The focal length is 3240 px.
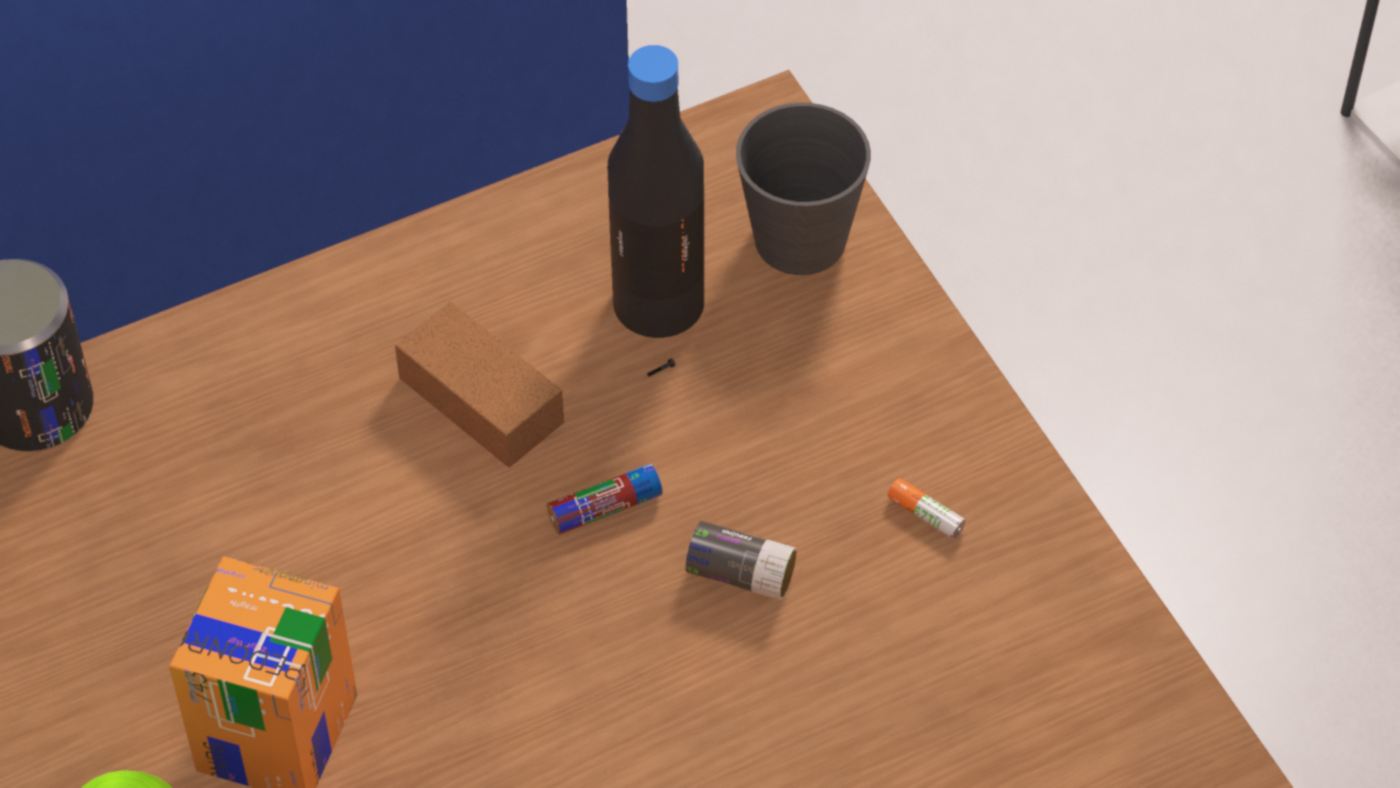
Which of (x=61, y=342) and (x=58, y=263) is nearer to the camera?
(x=61, y=342)

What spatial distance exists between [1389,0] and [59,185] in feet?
4.58

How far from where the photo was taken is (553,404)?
2.03 metres

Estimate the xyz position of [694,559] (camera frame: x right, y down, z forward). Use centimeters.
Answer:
(-0.3, 10.0, 196.3)

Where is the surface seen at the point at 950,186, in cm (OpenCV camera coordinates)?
(23.4, -19.4, 302.3)

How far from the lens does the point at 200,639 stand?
1819 mm

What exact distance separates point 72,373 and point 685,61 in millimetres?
1211

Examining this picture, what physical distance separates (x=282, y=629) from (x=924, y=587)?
1.327 feet

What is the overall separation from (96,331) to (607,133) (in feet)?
1.47

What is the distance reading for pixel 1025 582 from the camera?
198.2cm

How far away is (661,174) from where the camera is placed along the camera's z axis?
77.60 inches

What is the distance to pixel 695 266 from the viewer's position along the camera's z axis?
205.2 centimetres

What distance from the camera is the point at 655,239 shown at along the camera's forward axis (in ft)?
6.60

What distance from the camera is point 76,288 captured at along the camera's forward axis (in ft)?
8.20

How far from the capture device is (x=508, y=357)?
2039 millimetres

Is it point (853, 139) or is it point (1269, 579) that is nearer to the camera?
point (853, 139)

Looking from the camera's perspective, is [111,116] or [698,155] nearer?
[698,155]
